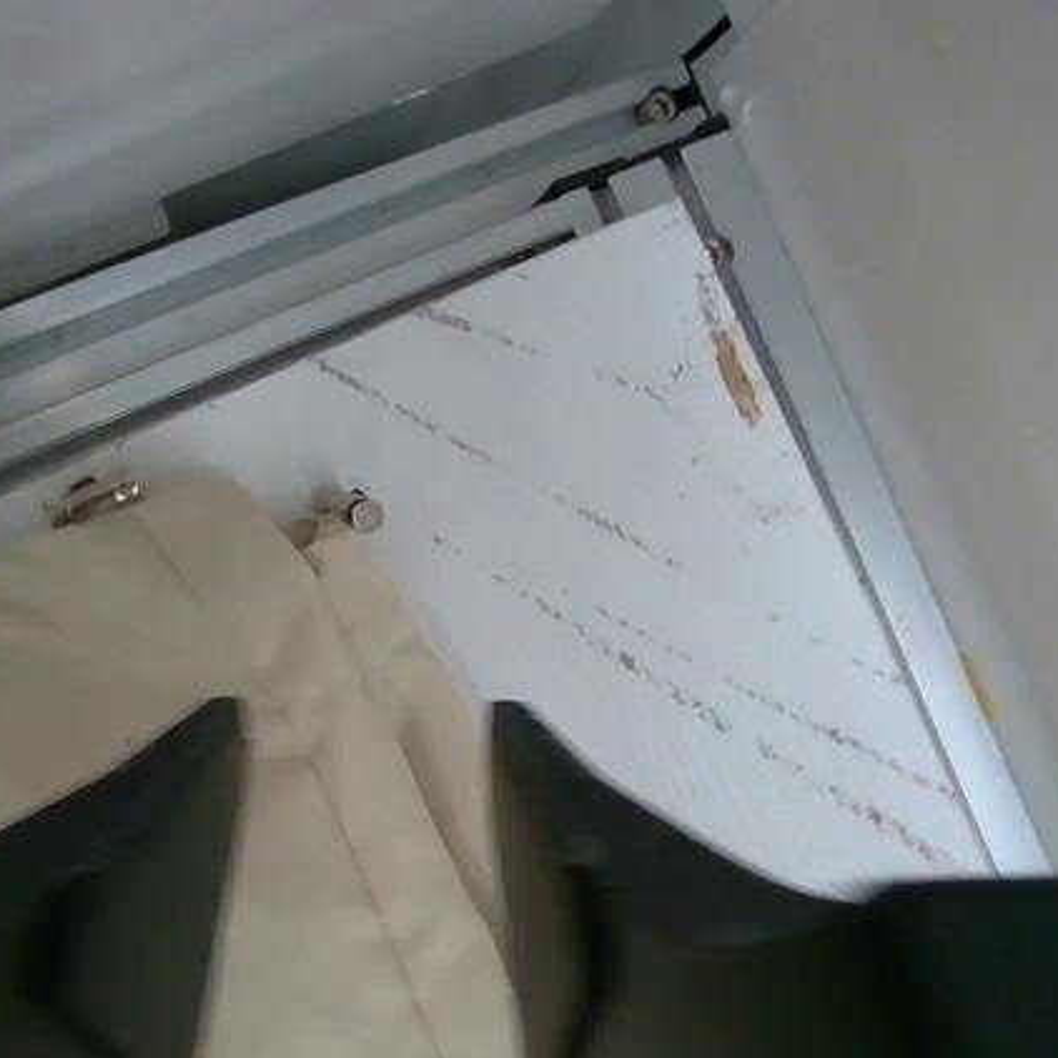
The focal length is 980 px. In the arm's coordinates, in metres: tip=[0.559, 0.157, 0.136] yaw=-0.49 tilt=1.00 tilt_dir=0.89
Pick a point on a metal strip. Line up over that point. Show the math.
Metal strip: pixel (725, 201)
Spot straight below the gripper: (271, 713)
Error right in the image ≈ 0.141 m
Error up in the image ≈ 0.160 m
Image right, in the arm's axes = (cos(yaw), sin(yaw)) = (cos(-0.49), sin(-0.49)) = (0.882, -0.471)
Image up, in the arm's axes = (-sin(yaw), cos(yaw)) = (0.471, 0.882)
Move = error right × image right + error up × image up = 0.141 × (0.882, -0.471) + 0.160 × (0.471, 0.882) = (0.200, 0.075) m
Target = tip + move = (0.559, 0.157) + (0.200, 0.075) = (0.759, 0.232) m
Length of the move = √(0.200² + 0.075²) = 0.214 m
Lined up before moving (within 0.02 m)? 0.214 ≥ 0.02, so no
